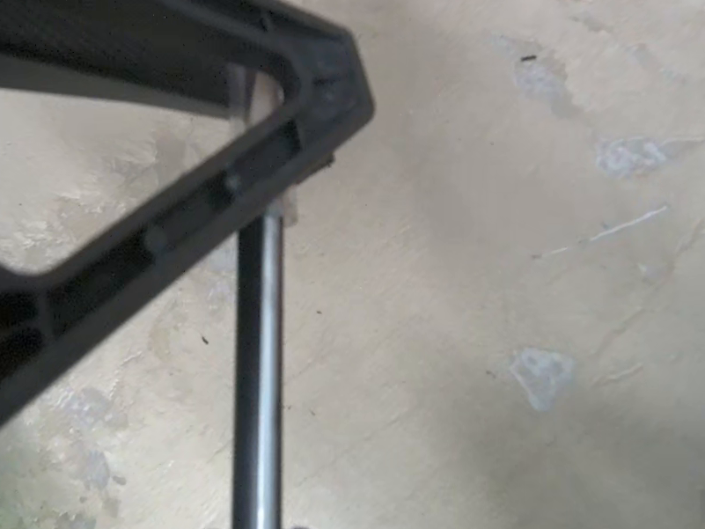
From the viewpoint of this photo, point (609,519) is 18.1 cm away.
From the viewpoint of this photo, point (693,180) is 19.9 cm away.
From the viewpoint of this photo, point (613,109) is 20.8 cm away.
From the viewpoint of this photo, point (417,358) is 20.0 cm away.
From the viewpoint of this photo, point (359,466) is 19.5 cm away.
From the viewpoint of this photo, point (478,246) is 20.5 cm away.
